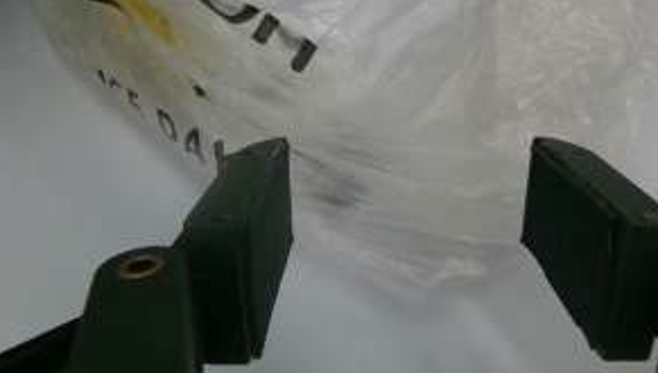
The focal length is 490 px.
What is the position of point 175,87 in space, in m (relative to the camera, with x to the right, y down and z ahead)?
(-0.053, -0.035, 0.178)

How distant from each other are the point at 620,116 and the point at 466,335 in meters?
0.093

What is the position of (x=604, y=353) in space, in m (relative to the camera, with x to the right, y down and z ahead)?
(0.044, 0.027, 0.075)

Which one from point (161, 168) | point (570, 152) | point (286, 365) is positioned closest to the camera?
point (570, 152)

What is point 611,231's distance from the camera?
70 mm

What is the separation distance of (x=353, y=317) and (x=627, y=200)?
0.371 feet

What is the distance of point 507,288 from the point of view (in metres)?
0.164

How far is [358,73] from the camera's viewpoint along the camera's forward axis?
21.0cm

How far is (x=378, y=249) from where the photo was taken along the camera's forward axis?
17.0 cm

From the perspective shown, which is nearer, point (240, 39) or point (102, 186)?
point (240, 39)

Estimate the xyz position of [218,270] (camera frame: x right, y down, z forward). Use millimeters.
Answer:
(-16, 12, 74)

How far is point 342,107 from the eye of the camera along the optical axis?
7.59 inches

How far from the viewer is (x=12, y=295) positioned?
7.84 inches

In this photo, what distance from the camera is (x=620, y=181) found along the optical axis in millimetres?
78

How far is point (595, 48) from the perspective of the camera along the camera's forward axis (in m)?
0.136

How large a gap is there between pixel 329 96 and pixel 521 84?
8.4 cm

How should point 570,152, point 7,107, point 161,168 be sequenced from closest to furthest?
point 570,152
point 161,168
point 7,107

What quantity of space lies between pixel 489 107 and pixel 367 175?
53mm

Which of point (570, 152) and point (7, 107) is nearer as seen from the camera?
point (570, 152)

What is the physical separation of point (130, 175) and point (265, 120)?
0.072 metres

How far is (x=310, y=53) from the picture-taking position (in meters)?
0.199

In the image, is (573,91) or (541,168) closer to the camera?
(541,168)

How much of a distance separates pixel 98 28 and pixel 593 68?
0.582 feet
